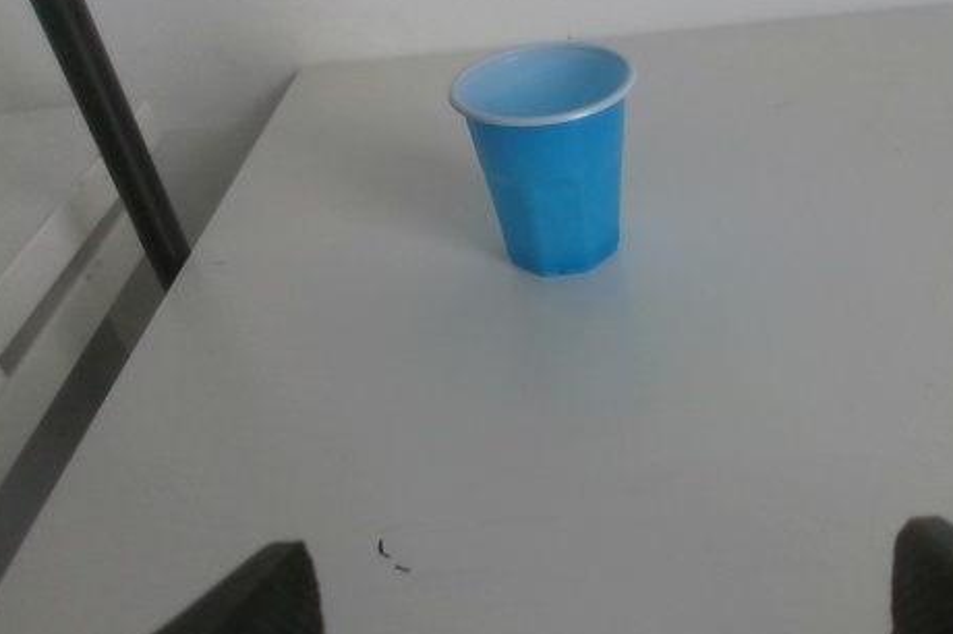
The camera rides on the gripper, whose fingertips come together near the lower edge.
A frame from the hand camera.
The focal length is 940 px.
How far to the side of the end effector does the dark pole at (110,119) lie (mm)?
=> Left by 213 millimeters
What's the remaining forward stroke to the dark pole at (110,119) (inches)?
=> 12.9 inches
